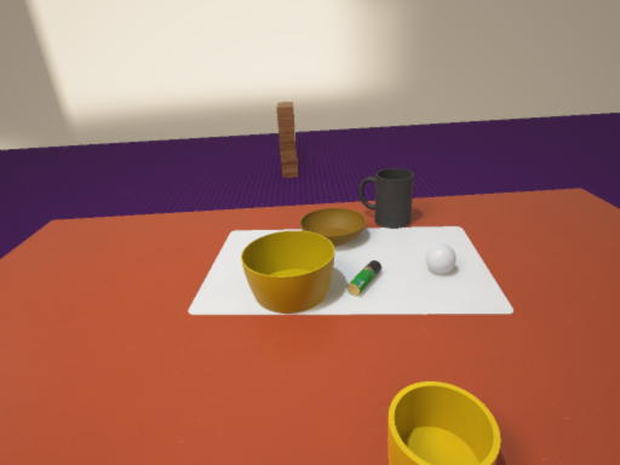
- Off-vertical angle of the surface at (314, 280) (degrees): 6
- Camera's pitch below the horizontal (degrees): 27
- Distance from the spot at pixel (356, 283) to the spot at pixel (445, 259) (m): 0.135
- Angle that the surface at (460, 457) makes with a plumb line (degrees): 90
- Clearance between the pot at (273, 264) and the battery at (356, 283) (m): 0.023
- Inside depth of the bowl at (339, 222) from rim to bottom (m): 0.031
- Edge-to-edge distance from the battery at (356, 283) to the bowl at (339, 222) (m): 0.069
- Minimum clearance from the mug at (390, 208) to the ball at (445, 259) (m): 0.129
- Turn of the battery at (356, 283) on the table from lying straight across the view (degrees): 56
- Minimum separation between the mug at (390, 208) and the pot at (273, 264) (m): 0.187
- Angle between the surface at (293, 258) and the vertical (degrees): 13
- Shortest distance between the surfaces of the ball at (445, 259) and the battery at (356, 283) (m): 0.065
